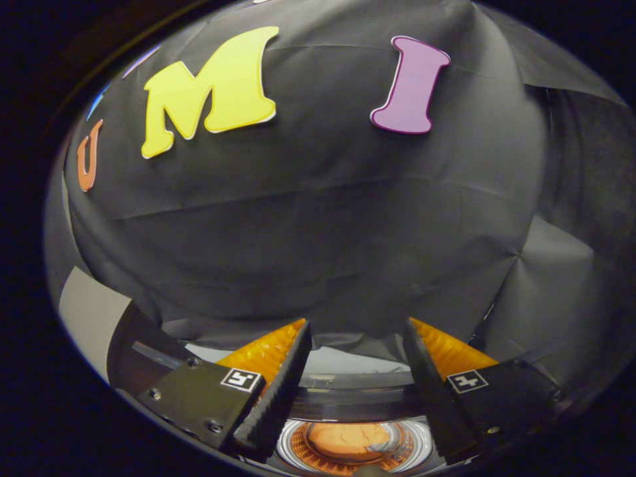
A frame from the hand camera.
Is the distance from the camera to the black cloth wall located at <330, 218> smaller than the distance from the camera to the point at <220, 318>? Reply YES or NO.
YES.
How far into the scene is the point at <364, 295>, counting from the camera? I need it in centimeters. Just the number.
64.7
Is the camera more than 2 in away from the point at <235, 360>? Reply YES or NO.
YES.
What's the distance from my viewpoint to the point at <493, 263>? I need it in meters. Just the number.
0.394
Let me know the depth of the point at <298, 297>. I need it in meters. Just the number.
0.660
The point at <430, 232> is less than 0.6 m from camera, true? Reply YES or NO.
YES.
